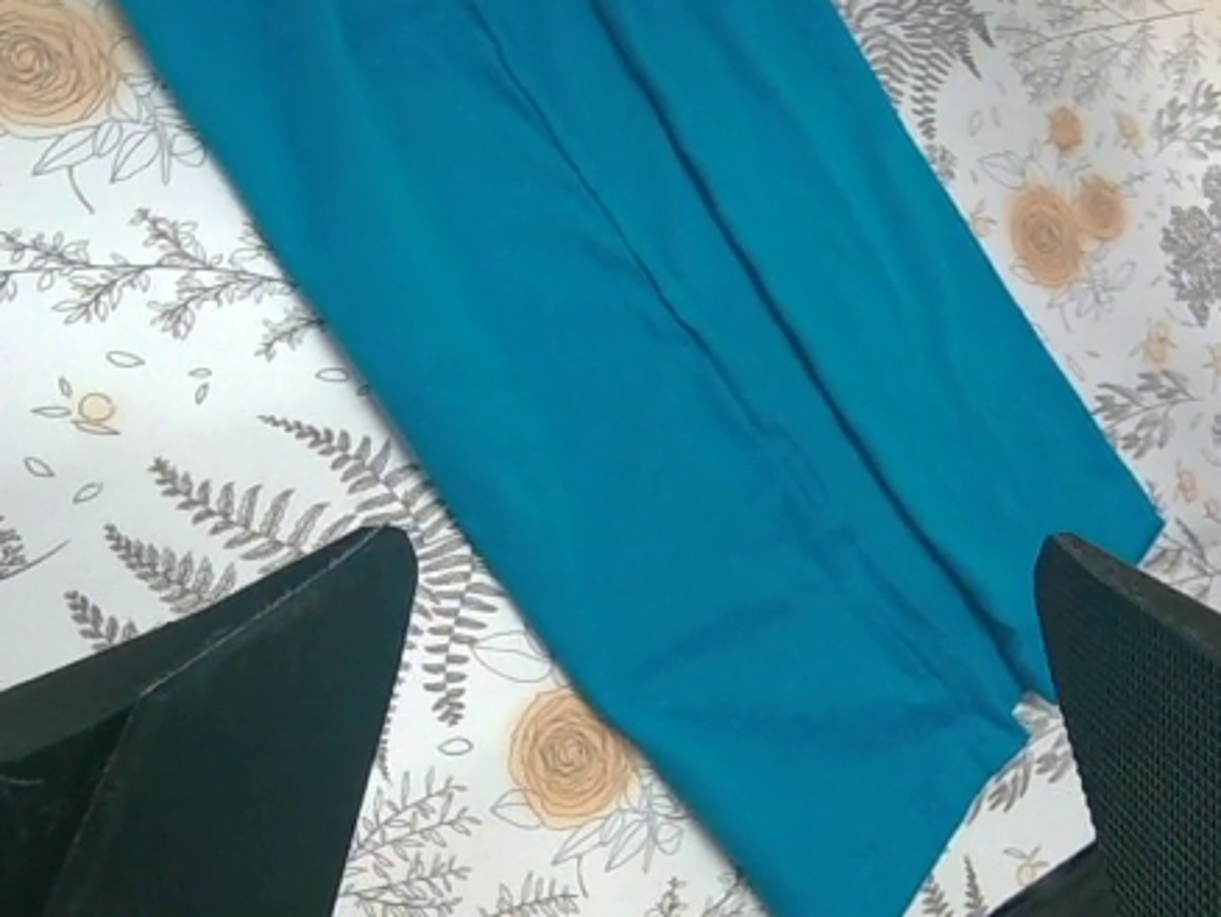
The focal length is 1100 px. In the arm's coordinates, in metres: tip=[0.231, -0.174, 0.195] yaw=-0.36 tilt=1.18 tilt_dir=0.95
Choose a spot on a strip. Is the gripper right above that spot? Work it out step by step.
Strip: pixel (606, 305)
Where the gripper would land: (373, 616)
Gap right in the picture ≈ 0.064 m
Gap up in the picture ≈ 0.100 m
Picture right, in the arm's axes = (cos(yaw), sin(yaw)) = (cos(-0.36), sin(-0.36)) = (0.936, -0.352)
Picture up, in the arm's axes = (-sin(yaw), cos(yaw)) = (0.352, 0.936)
Move = gap right × picture right + gap up × picture up = 0.064 × (0.936, -0.352) + 0.100 × (0.352, 0.936) = (0.095, 0.071) m
Target = tip + move = (0.231, -0.174) + (0.095, 0.071) = (0.326, -0.103) m
Distance to move = √(0.095² + 0.071²) = 0.119 m
Lined up (within 0.02 m)? 0.119 ≥ 0.02, so no
